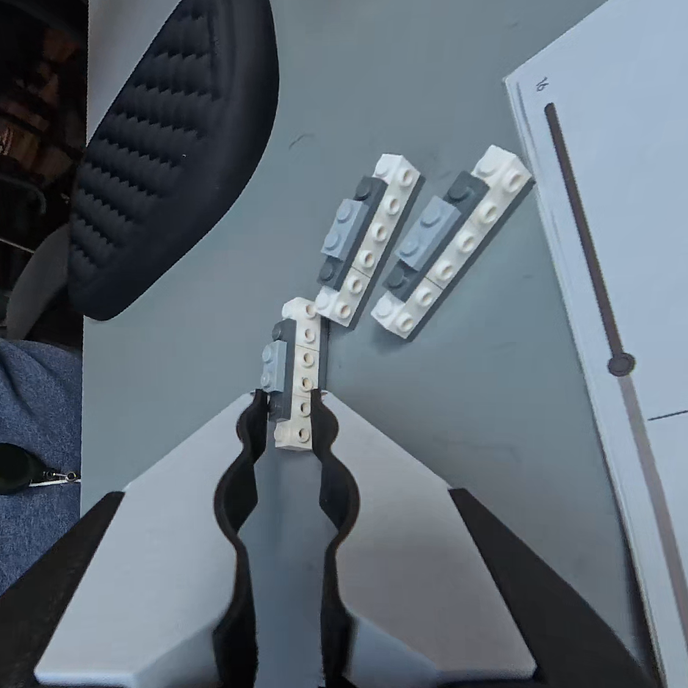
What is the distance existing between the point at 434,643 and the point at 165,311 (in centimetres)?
21.9

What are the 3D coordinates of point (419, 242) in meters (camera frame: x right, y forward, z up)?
(0.017, 0.129, 0.023)

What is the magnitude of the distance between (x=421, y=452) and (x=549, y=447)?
0.032 metres

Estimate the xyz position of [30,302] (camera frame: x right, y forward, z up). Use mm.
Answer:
(-363, 549, 44)

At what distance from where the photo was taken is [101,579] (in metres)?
0.067

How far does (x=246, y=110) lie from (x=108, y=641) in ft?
0.677

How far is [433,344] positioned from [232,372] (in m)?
0.090

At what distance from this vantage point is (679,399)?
0.101 meters

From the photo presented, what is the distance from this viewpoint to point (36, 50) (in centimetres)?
245.0

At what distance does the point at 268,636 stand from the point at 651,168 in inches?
6.32

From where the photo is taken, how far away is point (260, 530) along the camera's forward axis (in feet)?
0.535

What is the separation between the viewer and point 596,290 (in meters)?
0.119

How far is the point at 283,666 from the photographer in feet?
0.455

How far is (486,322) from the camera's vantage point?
133mm

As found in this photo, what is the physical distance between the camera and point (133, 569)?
70 mm

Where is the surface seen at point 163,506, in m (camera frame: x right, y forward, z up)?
(-0.034, 0.084, -0.030)

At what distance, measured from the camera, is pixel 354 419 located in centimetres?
11.6
